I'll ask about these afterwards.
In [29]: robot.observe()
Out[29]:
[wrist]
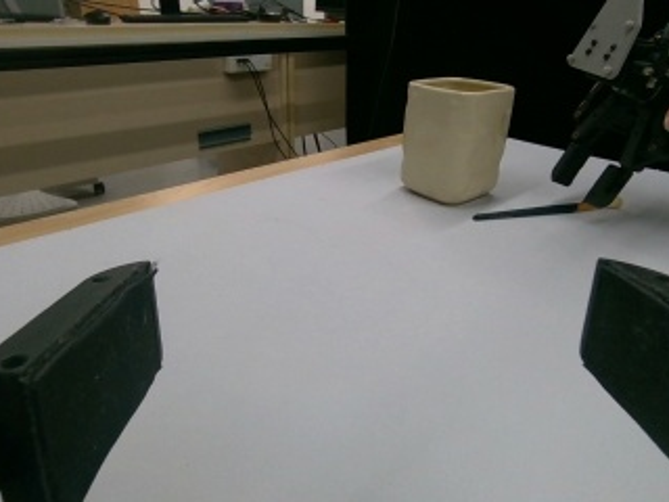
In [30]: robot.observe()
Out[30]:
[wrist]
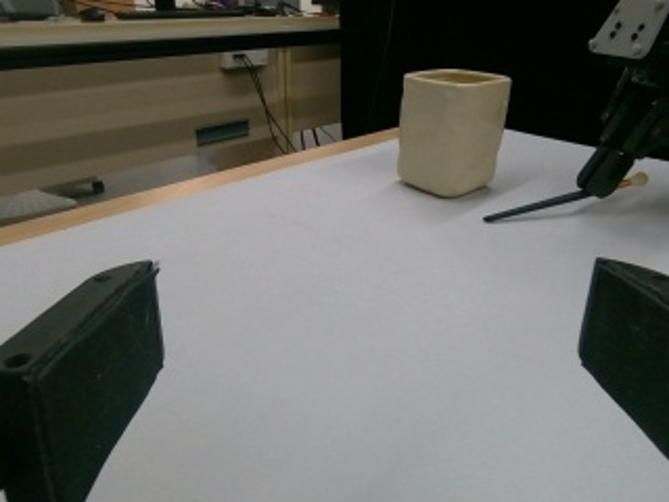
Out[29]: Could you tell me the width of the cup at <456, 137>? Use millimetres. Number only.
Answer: 99
